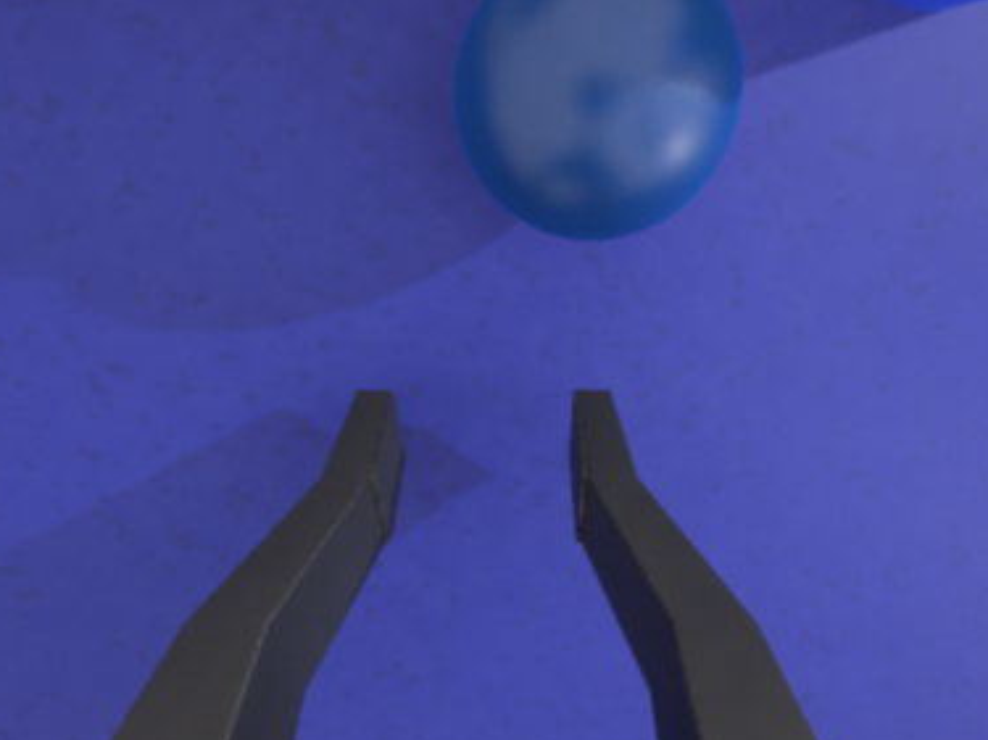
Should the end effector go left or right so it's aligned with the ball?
Right

